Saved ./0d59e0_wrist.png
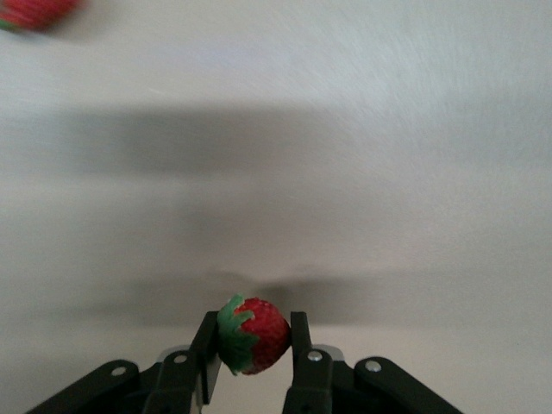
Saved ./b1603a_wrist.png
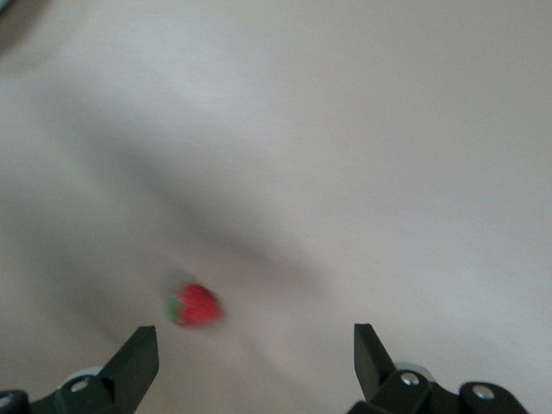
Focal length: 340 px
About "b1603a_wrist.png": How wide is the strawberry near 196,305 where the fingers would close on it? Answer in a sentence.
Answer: I'd estimate 3.3 cm.
